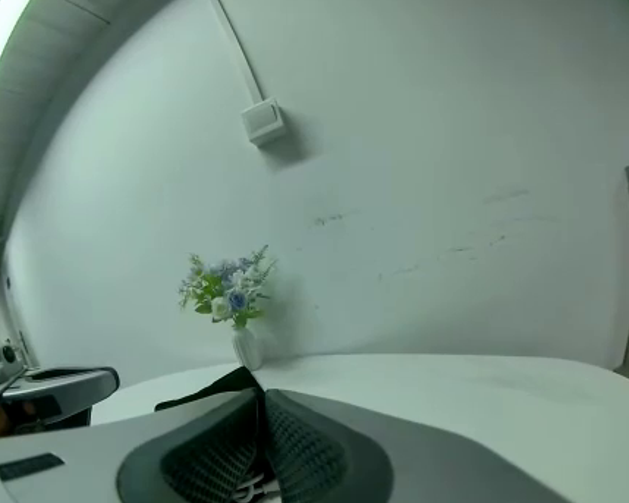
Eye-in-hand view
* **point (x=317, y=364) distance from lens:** 50 cm
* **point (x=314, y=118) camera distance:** 51 cm
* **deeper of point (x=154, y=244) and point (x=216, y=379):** point (x=154, y=244)
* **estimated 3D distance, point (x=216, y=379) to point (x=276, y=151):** 62 cm
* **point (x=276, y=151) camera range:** 53 cm
